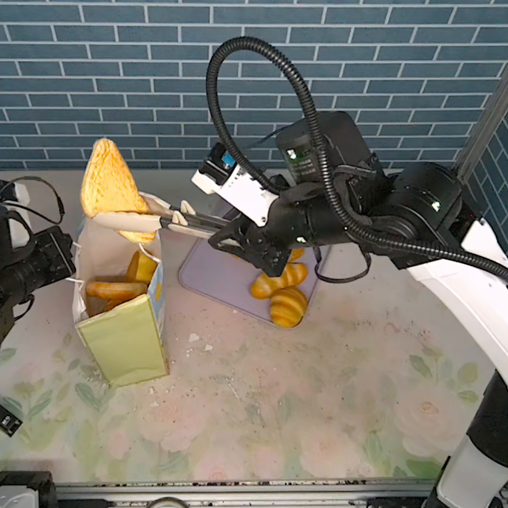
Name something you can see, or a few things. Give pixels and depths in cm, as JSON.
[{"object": "striped round roll", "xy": [288, 305], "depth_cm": 95.1}]
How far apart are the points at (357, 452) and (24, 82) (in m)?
0.98
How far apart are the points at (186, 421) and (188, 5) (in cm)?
76.5
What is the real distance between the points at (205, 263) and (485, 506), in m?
0.62
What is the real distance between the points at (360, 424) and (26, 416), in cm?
57.7
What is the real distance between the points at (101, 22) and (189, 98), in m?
0.25
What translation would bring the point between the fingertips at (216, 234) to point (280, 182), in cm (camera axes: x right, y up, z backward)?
7.1, 6.0, 5.8
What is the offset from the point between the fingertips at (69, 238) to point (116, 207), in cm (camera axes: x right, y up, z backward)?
8.6, 4.4, 9.2
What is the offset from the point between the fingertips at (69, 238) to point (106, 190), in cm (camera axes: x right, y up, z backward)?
7.5, 6.5, 10.3
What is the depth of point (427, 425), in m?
0.86
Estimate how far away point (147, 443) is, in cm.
83.7
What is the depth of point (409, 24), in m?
0.99
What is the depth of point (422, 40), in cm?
101.4
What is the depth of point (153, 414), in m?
0.86
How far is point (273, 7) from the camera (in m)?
0.95
